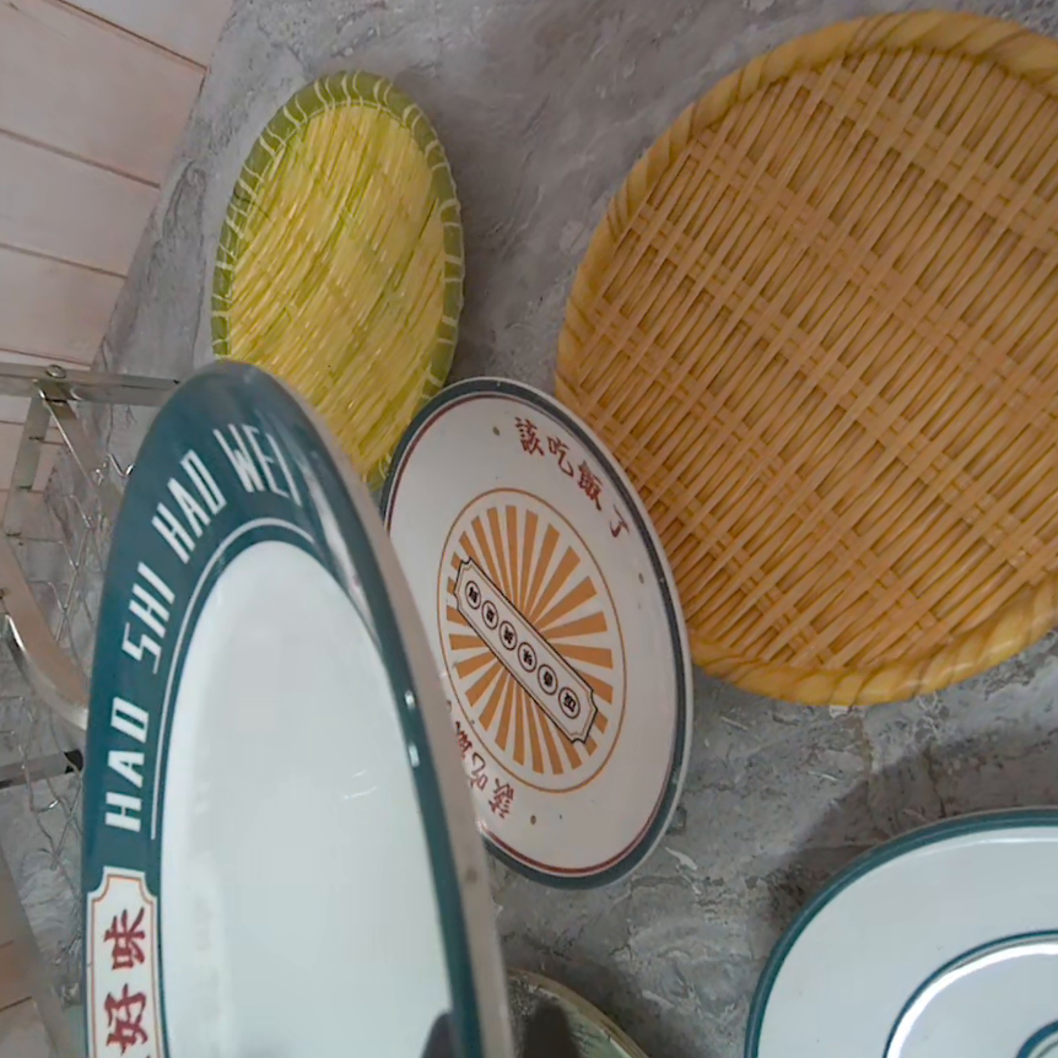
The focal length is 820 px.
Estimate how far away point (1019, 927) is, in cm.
23.2
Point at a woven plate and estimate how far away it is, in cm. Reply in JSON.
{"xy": [879, 362], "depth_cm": 24.4}
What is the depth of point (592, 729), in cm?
31.1
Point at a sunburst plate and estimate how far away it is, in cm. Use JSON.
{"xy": [535, 629], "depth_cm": 32.7}
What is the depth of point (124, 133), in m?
0.501
